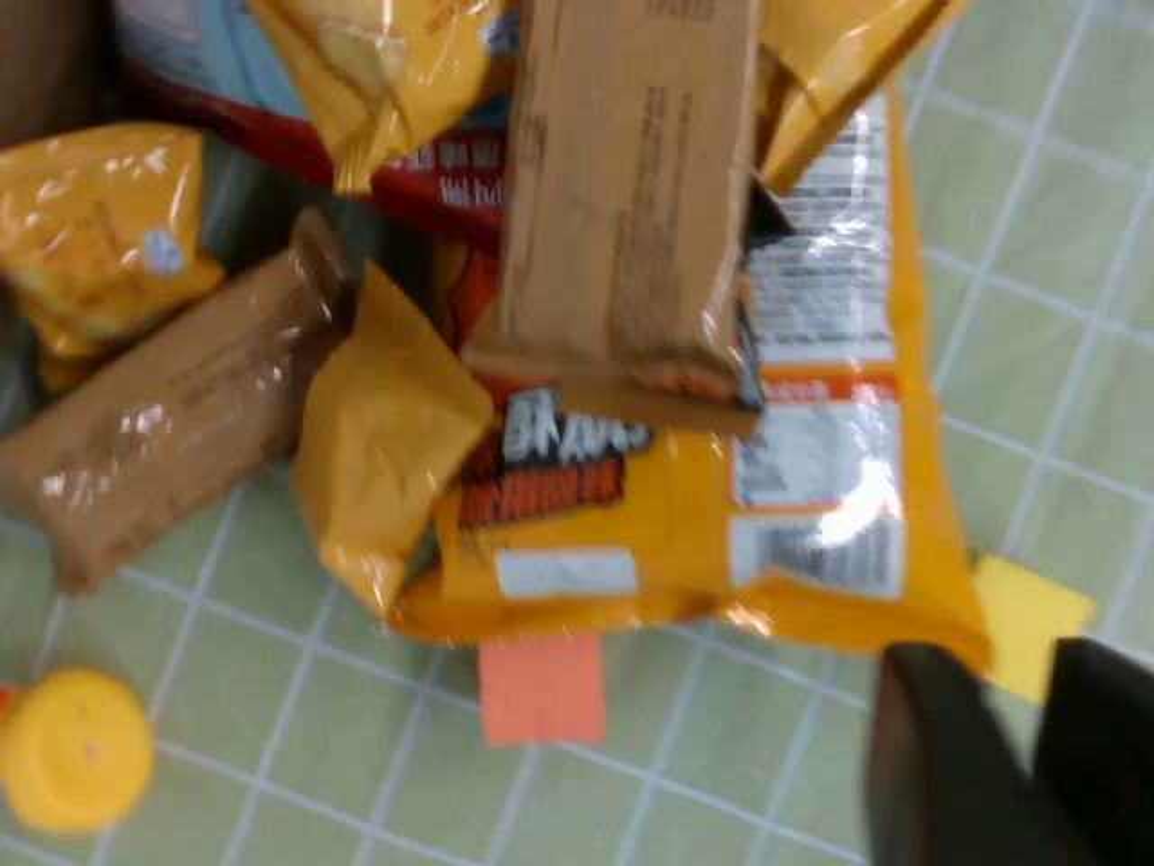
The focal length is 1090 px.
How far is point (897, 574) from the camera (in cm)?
30.3
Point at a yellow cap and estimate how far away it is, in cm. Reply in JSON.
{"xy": [74, 749], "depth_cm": 31.6}
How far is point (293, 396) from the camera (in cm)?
32.7
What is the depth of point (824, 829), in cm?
36.6
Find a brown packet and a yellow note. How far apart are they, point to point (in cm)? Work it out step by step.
Brown packet: pixel (622, 201), depth ≈ 23.5 cm
Yellow note: pixel (1034, 623), depth ≈ 36.2 cm
Gap across the image ≈ 18.0 cm
Depth gap = 36.2 - 23.5 = 12.7 cm
Distance = sqrt(gap across the image^2 + depth gap^2) = sqrt(18.0^2 + 12.7^2) = 22.0 cm
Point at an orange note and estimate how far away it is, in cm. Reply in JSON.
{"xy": [538, 691], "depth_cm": 32.6}
